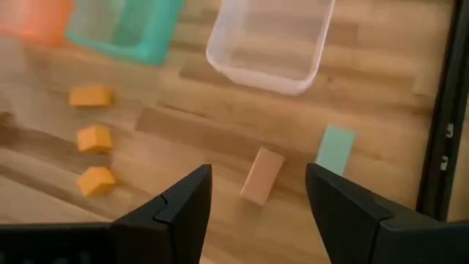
fingertip move to the pale wooden brick near (261, 176): right: 0.02 m; down: 0.09 m; forward: 0.15 m
the teal-green brick near (335, 149) offset from gripper (L/R): right: 0.10 m
fingertips to the teal-green brick near (335, 149) along approach axis: 0.15 m
